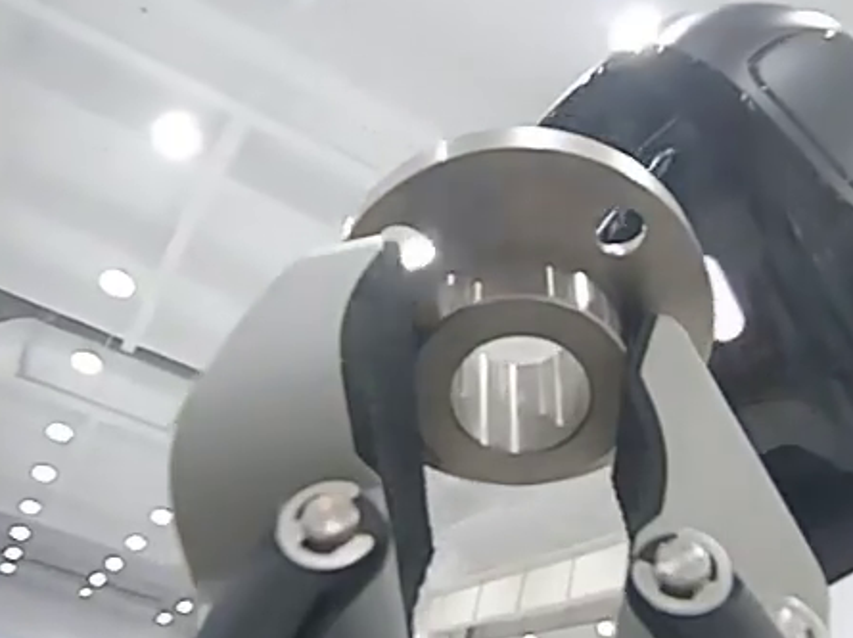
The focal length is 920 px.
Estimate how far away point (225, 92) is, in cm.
600.8
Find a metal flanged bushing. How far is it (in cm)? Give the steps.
Pixel: (556, 244)
Opposite edges: (487, 135), (602, 462)
Apparent size = sqrt((602 - 487)**2 + (462 - 135)**2) = 347 px
Physical size ~ 5.2 cm
Depth = focal length * physical size / apparent size = 920 * 5.2 / 347 = 13.8 cm
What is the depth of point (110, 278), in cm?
770.9
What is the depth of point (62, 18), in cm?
571.4
